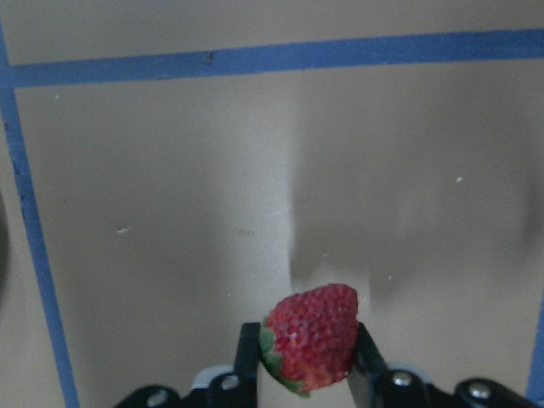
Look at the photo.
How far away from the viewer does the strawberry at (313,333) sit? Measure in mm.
It's about 133 millimeters away.
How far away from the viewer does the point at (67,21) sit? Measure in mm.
It's about 165 millimeters away.
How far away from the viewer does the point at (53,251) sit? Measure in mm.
It's about 199 millimeters away.
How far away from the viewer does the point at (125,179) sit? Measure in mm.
It's about 180 millimeters away.
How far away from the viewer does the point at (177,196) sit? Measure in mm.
It's about 177 millimeters away.
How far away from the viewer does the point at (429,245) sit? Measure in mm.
It's about 161 millimeters away.
